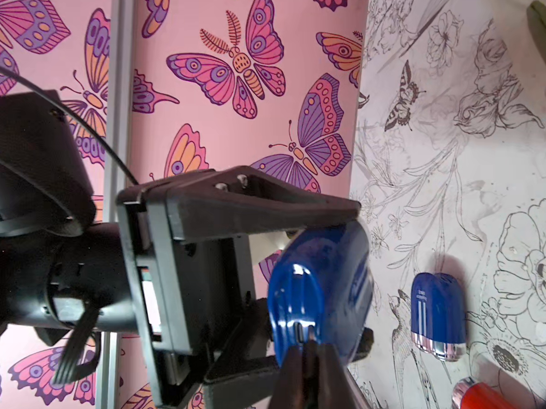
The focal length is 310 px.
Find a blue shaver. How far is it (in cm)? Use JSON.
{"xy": [436, 292], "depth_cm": 29.2}
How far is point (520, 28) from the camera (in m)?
0.245
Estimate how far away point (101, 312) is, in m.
0.156
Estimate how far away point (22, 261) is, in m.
0.166
